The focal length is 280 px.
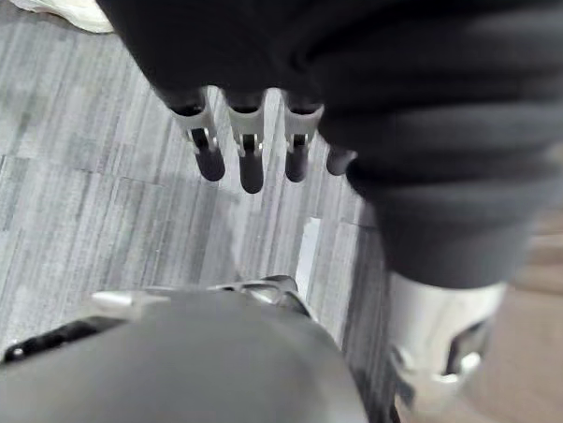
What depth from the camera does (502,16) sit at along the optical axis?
1.76 inches

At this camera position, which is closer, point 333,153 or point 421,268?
point 421,268

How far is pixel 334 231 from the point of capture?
583mm

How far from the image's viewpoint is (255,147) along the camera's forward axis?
158mm

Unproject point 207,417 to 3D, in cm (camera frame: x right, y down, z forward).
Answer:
(-2.6, 7.1, 9.5)

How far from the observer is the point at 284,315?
0.18 metres

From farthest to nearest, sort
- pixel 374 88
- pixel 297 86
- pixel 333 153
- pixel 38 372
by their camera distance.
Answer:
pixel 333 153 → pixel 38 372 → pixel 297 86 → pixel 374 88

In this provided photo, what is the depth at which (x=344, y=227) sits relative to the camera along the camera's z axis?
1.904ft

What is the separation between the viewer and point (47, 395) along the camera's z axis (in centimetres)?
9.4

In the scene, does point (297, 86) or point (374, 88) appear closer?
point (374, 88)

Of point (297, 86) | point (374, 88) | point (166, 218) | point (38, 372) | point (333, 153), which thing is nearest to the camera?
point (374, 88)

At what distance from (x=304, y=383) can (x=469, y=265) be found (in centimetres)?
10.6

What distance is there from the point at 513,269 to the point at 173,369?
0.386 feet

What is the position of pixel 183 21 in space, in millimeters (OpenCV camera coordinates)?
(-22, -43, 67)

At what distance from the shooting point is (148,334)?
0.13 meters

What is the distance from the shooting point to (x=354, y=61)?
5.5 centimetres

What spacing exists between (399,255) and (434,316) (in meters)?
0.02

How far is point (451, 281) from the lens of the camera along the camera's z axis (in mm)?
63

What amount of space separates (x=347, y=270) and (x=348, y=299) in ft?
0.19

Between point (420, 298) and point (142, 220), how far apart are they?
0.56 meters

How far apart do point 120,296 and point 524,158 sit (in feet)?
0.64

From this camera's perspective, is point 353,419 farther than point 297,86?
Yes

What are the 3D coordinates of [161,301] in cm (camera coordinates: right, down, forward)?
(-6.9, 5.2, 16.1)
